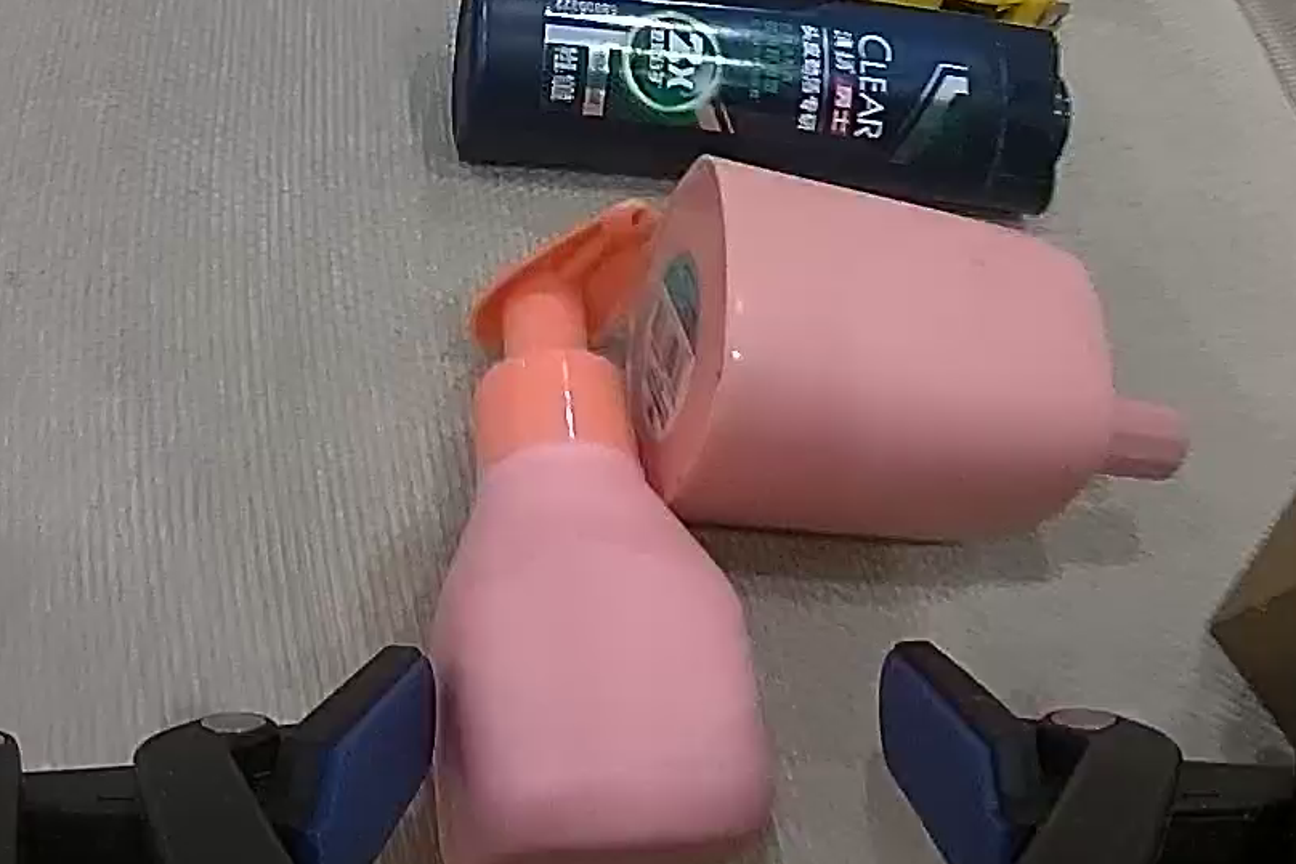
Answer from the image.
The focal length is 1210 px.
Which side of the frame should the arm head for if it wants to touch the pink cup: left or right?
right
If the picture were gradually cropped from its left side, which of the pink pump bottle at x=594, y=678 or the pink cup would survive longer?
the pink cup
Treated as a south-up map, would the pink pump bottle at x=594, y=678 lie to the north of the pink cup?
yes
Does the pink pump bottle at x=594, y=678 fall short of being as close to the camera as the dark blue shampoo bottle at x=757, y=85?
no
